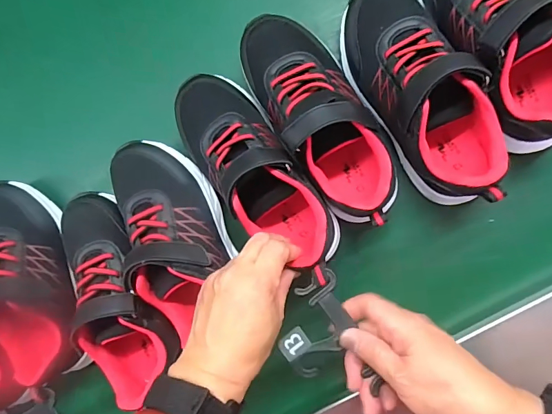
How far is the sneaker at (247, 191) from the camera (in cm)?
34.7
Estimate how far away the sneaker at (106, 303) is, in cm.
36.6
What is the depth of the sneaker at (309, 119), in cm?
35.0
